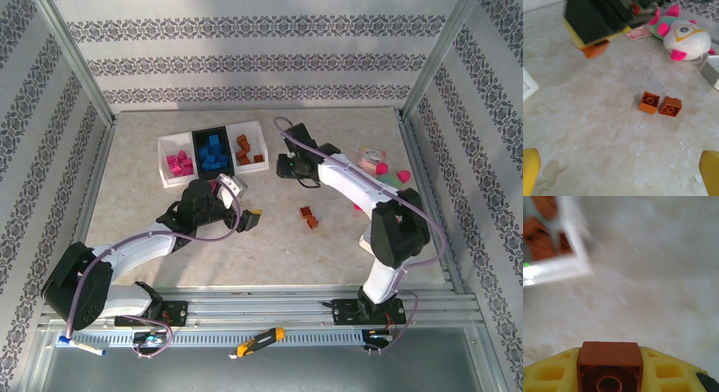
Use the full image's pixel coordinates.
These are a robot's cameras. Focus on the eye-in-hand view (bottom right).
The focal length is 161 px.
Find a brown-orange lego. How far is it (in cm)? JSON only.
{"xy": [610, 365], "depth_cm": 7.1}
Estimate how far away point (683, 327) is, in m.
0.20
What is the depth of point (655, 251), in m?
0.21
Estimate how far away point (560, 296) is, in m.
0.24
